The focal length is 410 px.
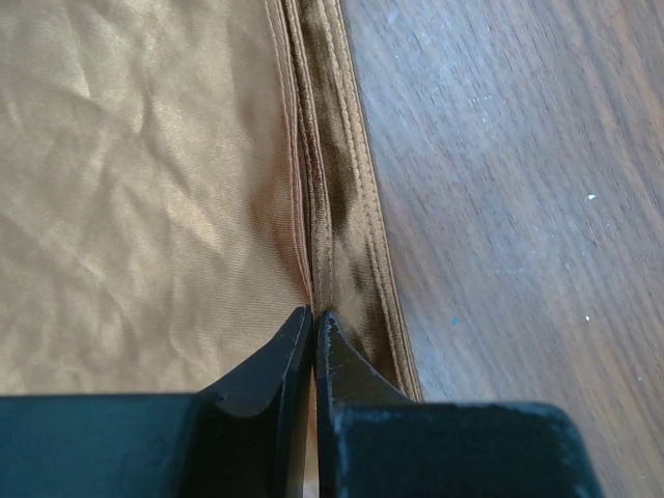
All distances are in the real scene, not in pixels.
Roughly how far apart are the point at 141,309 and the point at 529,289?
0.168 meters

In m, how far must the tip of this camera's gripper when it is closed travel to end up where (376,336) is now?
0.031

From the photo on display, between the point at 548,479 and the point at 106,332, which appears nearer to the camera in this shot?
the point at 548,479

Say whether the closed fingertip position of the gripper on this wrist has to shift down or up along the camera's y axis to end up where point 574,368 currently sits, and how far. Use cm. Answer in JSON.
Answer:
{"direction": "down", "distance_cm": 2.5}

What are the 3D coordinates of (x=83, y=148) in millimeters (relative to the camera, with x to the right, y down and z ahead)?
(-107, -43, 168)

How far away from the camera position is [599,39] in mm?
142

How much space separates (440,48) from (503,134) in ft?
0.130

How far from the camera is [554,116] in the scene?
14.9 centimetres

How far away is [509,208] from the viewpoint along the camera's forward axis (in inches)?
6.19

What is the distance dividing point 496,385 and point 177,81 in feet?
0.596

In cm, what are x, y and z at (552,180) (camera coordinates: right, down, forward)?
(8.2, -2.8, 15.3)

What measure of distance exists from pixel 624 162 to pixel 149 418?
0.575 feet

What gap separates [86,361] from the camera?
19.2 cm

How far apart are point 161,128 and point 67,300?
9.3cm

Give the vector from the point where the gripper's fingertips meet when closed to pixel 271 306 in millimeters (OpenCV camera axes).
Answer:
(-20, -2, 23)

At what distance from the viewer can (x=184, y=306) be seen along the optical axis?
17.9cm

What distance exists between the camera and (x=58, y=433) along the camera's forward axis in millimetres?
31

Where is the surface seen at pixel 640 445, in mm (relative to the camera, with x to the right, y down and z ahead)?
(130, 83, 172)

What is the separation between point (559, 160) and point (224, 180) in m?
0.130

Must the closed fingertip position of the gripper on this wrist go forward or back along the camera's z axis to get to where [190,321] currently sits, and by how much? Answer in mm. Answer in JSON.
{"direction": "forward", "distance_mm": 33}

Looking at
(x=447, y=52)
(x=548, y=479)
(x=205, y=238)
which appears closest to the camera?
(x=548, y=479)

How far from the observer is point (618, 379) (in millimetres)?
167

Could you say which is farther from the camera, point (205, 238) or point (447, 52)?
point (205, 238)

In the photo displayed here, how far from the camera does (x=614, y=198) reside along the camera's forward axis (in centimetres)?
15.2

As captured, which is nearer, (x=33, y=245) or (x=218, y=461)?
(x=218, y=461)

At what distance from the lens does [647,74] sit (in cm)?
14.2

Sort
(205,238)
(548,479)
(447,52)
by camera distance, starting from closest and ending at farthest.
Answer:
1. (548,479)
2. (447,52)
3. (205,238)
